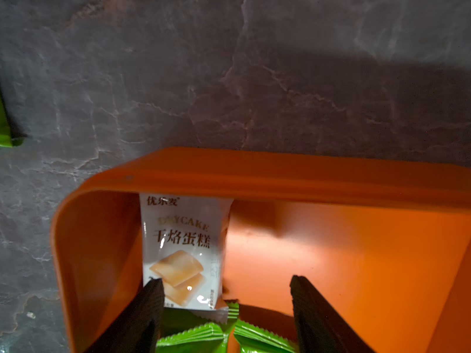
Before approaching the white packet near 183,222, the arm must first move 2 cm to the left and 2 cm up.
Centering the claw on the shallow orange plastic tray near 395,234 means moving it 9 cm to the right and 1 cm up.
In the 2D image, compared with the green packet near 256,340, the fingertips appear higher.
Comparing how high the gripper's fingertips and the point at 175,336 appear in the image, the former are higher.
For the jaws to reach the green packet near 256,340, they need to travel 2 cm to the right, 5 cm down and 0 cm forward.
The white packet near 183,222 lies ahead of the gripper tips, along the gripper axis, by 2 cm.
